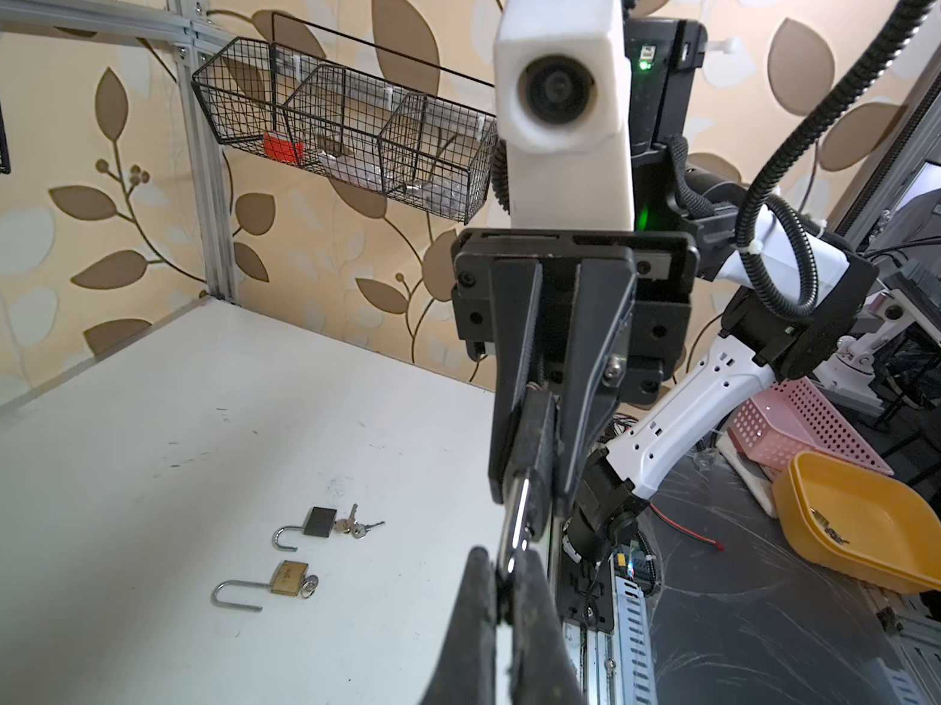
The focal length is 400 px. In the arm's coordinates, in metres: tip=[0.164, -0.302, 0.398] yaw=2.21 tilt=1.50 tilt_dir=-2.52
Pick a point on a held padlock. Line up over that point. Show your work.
Held padlock: at (537, 432)
Going straight down, the gripper lands at: (503, 577)
Error right in the image: about 0.006 m
Error up in the image: about 0.029 m
Image right, in the arm's axes = (cos(yaw), sin(yaw)) = (cos(2.21), sin(2.21)) = (-0.597, 0.803)
Image up, in the arm's axes = (-sin(yaw), cos(yaw)) = (-0.803, -0.597)
Move = error right * image right + error up * image up = 0.006 * (-0.597, 0.803) + 0.029 * (-0.803, -0.597) = (-0.027, -0.012) m
Goal = tip + move = (0.164, -0.302) + (-0.027, -0.012) = (0.137, -0.314) m
Length of the move = sqrt((-0.027)^2 + (-0.012)^2) = 0.030 m
Already lined up (within 0.02 m)? 0.030 >= 0.02, so no
